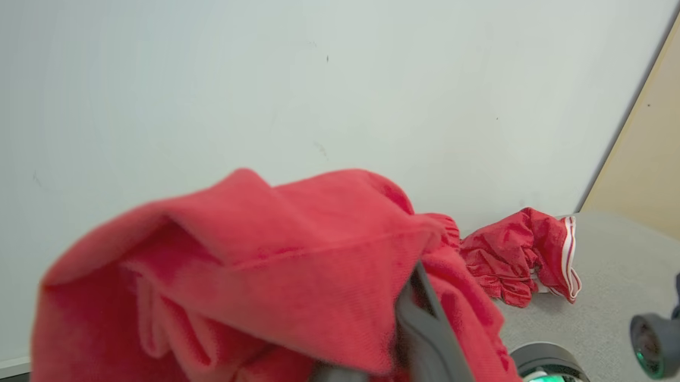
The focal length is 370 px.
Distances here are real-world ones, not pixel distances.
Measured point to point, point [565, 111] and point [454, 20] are 64.1 cm apart.
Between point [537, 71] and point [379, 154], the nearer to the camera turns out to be point [379, 154].
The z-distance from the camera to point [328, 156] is 76.5 cm.
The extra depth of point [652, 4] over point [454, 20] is 40.7 cm.
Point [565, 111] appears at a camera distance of 117.4 cm.
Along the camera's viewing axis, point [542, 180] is 128.5 cm out.
